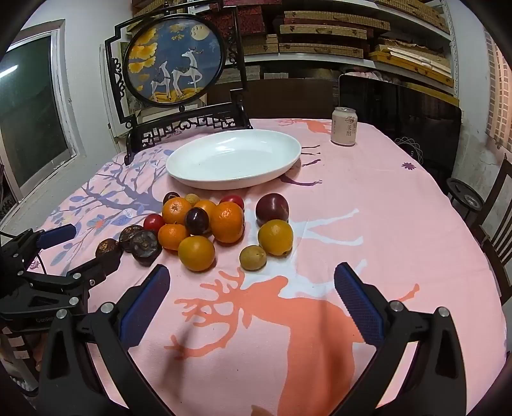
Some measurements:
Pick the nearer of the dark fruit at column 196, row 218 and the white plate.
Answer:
The dark fruit
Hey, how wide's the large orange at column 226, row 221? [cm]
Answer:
About 3.6 centimeters
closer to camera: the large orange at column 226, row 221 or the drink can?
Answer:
The large orange
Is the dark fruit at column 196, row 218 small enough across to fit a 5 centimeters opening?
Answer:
Yes
